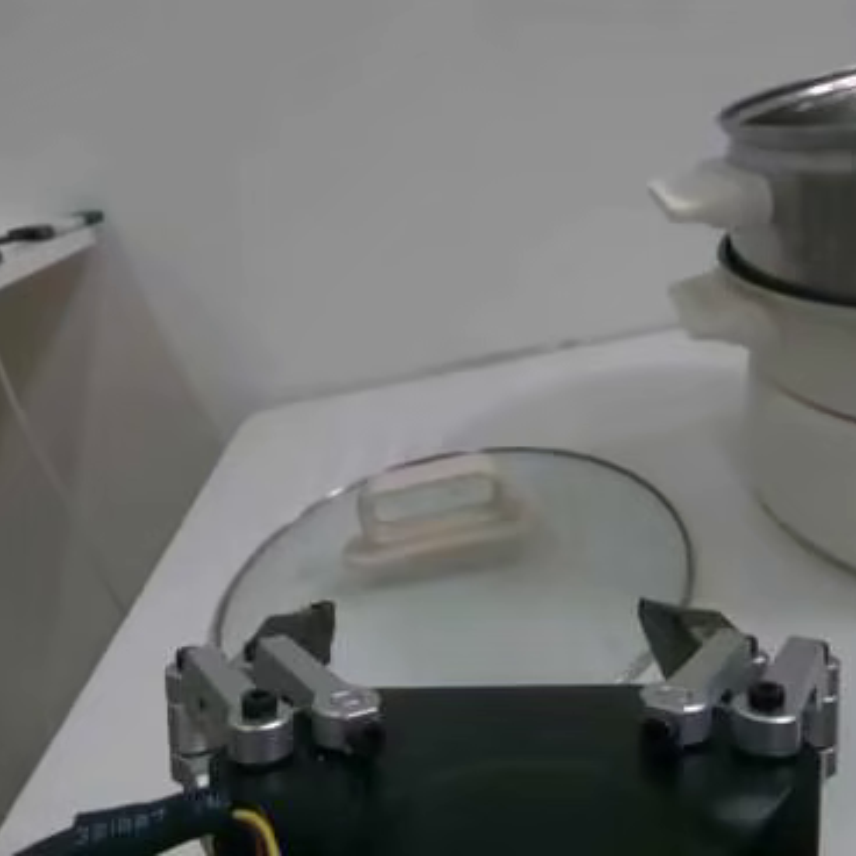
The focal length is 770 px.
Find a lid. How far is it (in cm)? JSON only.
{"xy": [484, 557], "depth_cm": 46.3}
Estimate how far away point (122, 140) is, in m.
0.689
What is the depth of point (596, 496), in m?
0.497
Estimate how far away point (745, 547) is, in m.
0.423
